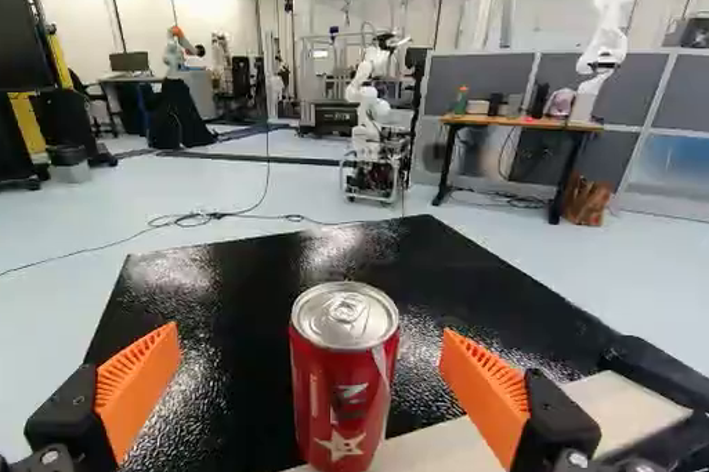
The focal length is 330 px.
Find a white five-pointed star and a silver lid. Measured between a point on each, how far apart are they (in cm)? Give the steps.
White five-pointed star: pixel (342, 446), depth ≈ 17.8 cm
Silver lid: pixel (337, 315), depth ≈ 16.3 cm
Gap across the image ≈ 7.3 cm
Depth gap = 17.8 - 16.3 = 1.5 cm
Distance = √(gap across the image² + depth gap²) = √(7.3² + 1.5²) = 7.5 cm
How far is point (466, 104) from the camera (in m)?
2.876
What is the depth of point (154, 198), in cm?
308.8
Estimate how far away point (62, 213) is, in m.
2.772
